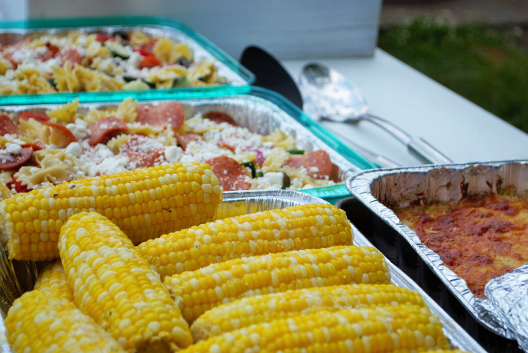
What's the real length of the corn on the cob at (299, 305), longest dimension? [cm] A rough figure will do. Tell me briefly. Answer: About 17 centimeters.
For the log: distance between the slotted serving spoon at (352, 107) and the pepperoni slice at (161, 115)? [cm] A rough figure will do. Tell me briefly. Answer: About 28 centimeters apart.
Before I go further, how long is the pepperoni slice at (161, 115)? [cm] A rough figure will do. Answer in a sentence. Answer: I'd say 5 centimeters.
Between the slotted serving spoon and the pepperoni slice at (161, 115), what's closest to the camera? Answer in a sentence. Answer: The pepperoni slice is the nearer one.
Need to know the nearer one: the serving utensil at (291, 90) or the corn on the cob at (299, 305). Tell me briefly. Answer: the corn on the cob
